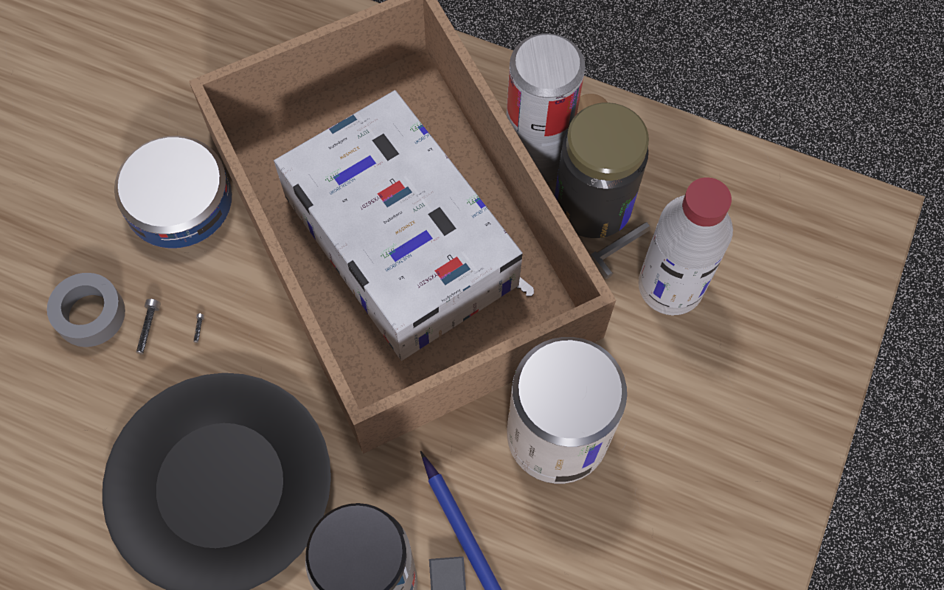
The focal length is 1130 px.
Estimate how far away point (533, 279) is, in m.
0.87
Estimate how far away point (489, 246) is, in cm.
81.2
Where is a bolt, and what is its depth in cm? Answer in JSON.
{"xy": [198, 327], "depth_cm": 85.3}
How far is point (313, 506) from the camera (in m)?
0.79
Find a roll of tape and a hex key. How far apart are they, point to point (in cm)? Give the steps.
Roll of tape: pixel (74, 293), depth ≈ 85.6 cm
Hex key: pixel (616, 247), depth ≈ 87.9 cm
Difference in the image plane ≈ 41.4 cm
Depth difference = 87.9 − 85.6 = 2.3 cm
Straight-line distance = √(difference in the image plane² + depth difference²) = √(41.4² + 2.3²) = 41.5 cm
